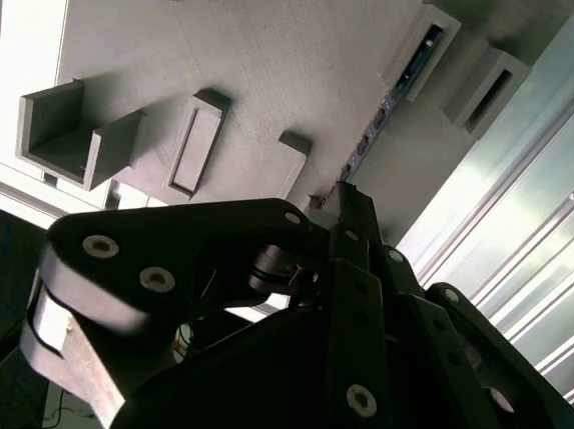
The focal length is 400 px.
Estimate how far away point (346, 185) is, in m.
0.17
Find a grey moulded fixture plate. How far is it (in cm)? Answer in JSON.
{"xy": [207, 107], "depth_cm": 19.5}
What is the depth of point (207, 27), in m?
0.19
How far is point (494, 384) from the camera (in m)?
0.10
